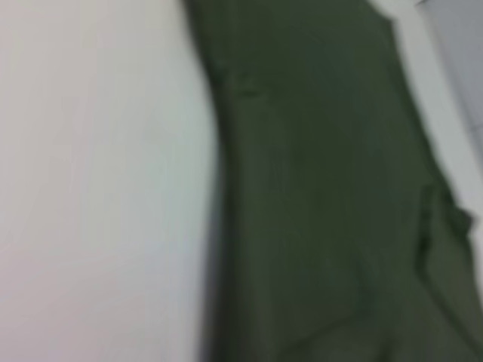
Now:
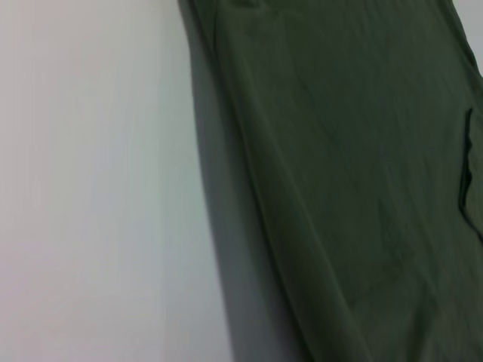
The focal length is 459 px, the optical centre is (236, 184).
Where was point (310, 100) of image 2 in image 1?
[300, 170]
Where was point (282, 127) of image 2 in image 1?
[279, 189]
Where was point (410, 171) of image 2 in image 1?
[377, 234]
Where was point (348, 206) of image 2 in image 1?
[328, 257]
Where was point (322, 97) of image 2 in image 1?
[309, 168]
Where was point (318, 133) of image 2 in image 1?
[305, 196]
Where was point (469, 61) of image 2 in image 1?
[428, 144]
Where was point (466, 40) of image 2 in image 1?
[427, 126]
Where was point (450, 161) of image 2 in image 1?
[411, 228]
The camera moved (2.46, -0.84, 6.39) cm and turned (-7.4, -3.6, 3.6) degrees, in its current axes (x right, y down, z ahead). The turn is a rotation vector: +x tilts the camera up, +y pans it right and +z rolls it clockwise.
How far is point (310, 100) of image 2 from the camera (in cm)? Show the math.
Same point in image 1: (300, 170)
Lens distortion: small
Without the rotation = (300, 170) rotated by (7.4, 3.6, -3.6) degrees = (328, 105)
Parallax in x = 328 - 310 = 18 px
Pixels from centre = 328 - 236 = 92 px
Depth = (focal length × move right - pixels from centre × move ahead) / parallax = (459 × 2.46 - 92 × 6.39) / 18 = (1129.14 - 587.88) / 18 = 541.26 / 18 = 30.1 cm
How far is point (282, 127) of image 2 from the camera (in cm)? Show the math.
Same point in image 1: (279, 189)
Lens distortion: small
Without the rotation = (279, 189) rotated by (7.4, 3.6, -3.6) degrees = (307, 126)
Parallax in x = 307 - 282 = 25 px
Pixels from centre = 307 - 236 = 71 px
Depth = (focal length × move right - pixels from centre × move ahead) / parallax = (459 × 2.46 - 71 × 6.39) / 25 = (1129.14 - 453.69) / 25 = 675.45 / 25 = 27.0 cm
